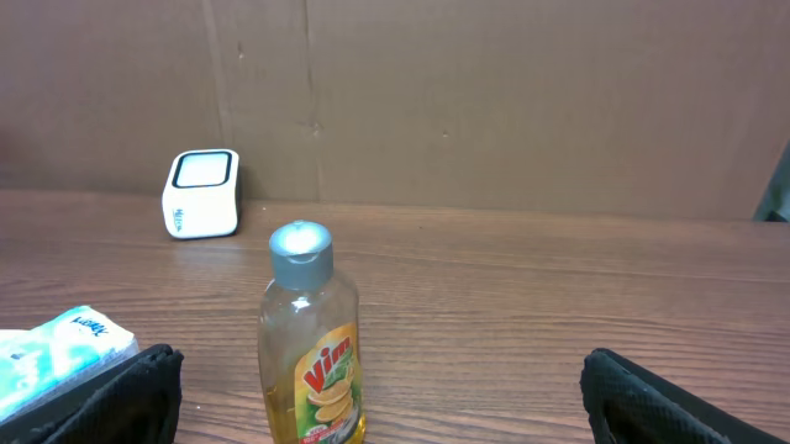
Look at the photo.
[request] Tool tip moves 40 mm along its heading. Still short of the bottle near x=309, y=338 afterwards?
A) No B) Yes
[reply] B
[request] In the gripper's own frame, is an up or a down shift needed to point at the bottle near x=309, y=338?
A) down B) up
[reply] A
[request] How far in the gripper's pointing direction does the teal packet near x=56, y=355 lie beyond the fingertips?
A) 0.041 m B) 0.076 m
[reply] B
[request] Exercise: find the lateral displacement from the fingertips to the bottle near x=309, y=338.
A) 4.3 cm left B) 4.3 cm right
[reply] A
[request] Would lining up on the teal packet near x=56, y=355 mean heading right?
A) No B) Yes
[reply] A
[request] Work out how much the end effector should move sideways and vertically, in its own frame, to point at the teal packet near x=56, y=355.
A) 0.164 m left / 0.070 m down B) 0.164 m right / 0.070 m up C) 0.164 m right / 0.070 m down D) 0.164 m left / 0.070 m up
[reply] A
